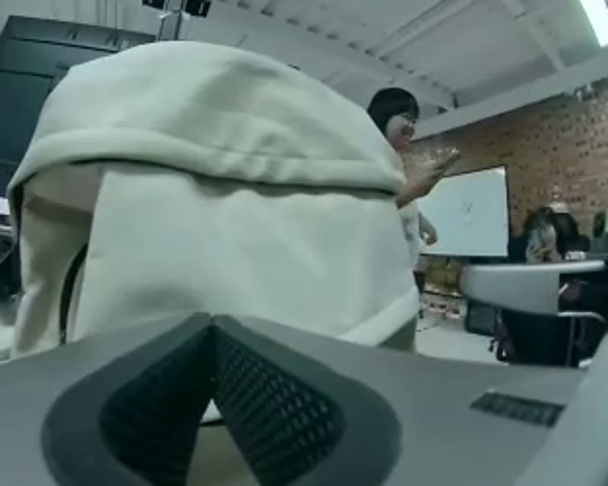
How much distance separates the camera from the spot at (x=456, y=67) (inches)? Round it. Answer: 129in
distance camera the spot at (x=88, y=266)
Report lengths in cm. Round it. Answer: 12cm
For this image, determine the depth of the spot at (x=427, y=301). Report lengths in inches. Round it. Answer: 160in
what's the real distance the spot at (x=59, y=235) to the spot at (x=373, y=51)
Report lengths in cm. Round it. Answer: 363cm
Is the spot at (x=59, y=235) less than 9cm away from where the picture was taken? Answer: nope
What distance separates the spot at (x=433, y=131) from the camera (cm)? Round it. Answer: 434cm
